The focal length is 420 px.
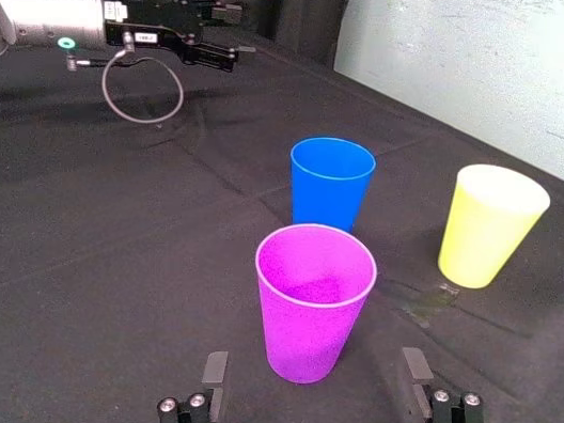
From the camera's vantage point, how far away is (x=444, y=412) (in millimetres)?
142

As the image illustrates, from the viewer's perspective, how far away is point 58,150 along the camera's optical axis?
453mm

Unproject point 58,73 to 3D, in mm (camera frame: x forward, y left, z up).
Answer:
(631, 330, 204)

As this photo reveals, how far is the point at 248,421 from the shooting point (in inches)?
9.09

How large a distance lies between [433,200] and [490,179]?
114mm

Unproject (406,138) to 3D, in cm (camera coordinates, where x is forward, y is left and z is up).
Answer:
(54.6, -16.1, 9.5)

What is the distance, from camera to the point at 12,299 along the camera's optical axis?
0.945ft

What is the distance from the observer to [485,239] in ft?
0.974

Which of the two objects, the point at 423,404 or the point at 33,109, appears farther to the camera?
the point at 33,109

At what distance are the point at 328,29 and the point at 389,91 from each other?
7.96 inches

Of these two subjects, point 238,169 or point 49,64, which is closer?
point 238,169

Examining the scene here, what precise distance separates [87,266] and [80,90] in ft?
1.192

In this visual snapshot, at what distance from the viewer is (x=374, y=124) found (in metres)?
0.573

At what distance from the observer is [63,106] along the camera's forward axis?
0.542 metres

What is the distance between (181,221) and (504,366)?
27.4 cm

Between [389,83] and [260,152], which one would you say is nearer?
[260,152]

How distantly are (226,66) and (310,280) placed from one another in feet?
0.903

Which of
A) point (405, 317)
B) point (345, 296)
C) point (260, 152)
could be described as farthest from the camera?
point (260, 152)

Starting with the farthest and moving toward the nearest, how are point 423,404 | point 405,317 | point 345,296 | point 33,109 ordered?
point 33,109 > point 405,317 > point 345,296 > point 423,404

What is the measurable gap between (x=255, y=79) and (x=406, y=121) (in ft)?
0.811

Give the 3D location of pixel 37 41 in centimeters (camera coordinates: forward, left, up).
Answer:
(40.5, 23.0, 16.1)

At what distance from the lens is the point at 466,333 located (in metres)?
0.294

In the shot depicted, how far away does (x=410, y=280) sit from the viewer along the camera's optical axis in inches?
13.12
